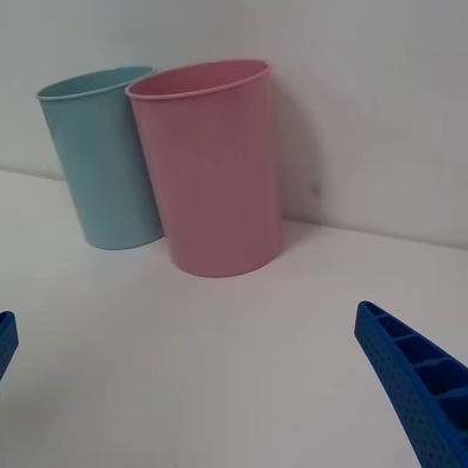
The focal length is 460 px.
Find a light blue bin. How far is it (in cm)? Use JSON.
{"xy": [101, 157], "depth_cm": 57.9}
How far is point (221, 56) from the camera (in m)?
0.594
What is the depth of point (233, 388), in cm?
39.3
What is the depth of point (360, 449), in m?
0.323
